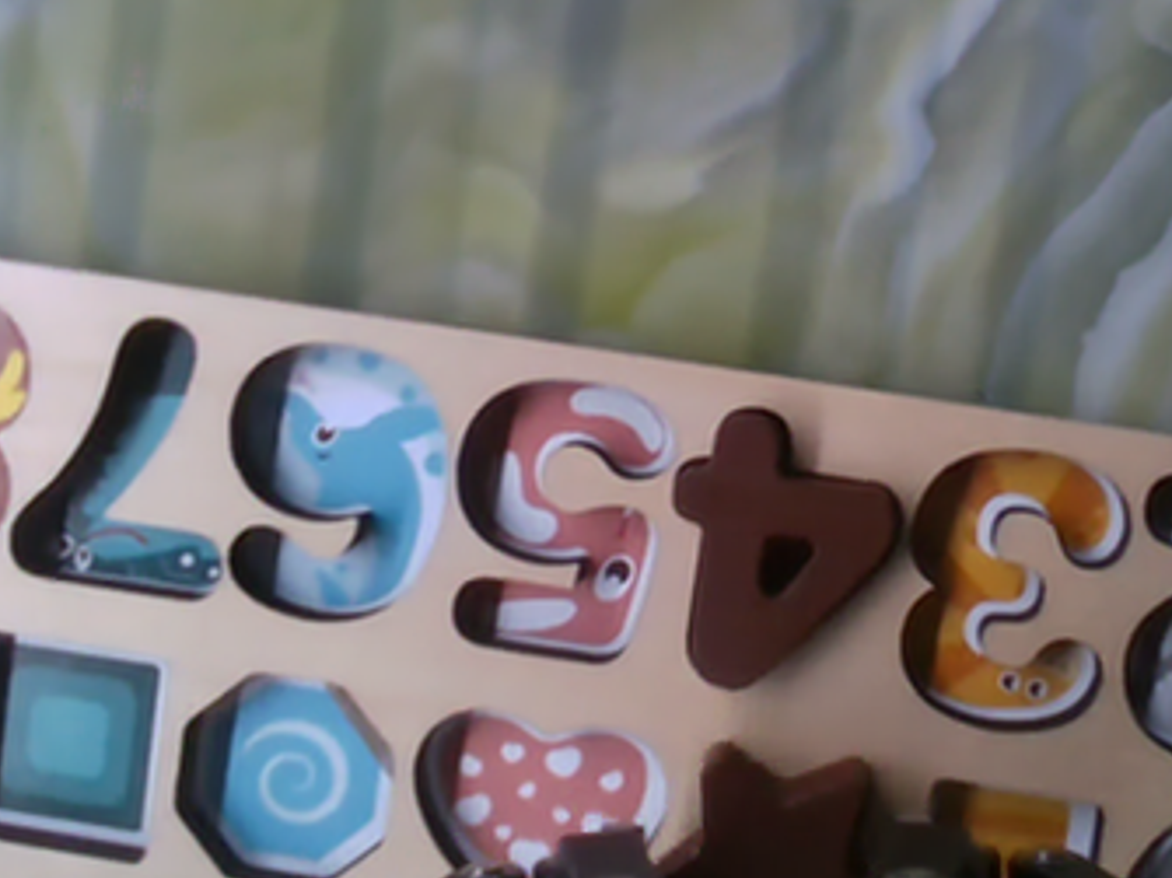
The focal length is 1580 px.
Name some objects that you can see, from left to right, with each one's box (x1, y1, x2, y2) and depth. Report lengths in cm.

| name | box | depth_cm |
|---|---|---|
| teal number seven piece | [14, 322, 224, 598] | 28.0 |
| red heart piece | [416, 710, 665, 868] | 27.9 |
| red number five piece | [458, 381, 675, 661] | 27.5 |
| brown number four piece | [675, 409, 903, 689] | 26.6 |

